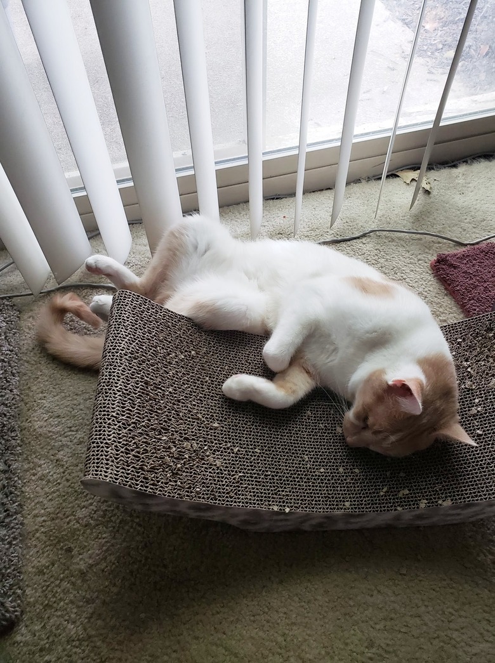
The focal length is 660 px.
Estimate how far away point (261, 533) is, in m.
0.710
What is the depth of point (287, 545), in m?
0.704
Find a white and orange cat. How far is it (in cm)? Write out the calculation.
Location: (300, 325)
Endpoints: (87, 259), (455, 385)
Span in the image = √((455 - 87)² + (385 - 259)²) = 389 px
Actual span ≈ 44.0 cm
Depth = focal length · actual span / span in the image = 660 · 44.0 / 389 = 74.7 cm
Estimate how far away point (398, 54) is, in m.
0.981
